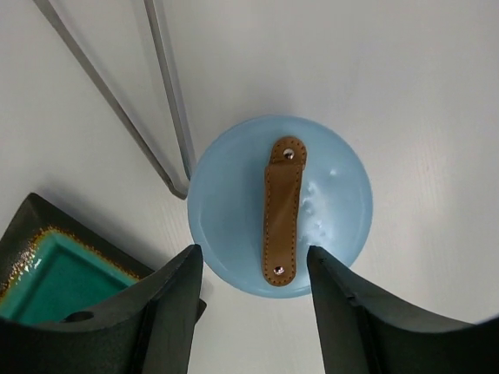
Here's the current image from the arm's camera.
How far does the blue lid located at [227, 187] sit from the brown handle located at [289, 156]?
~39 mm
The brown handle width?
~18 mm
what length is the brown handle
~82 mm
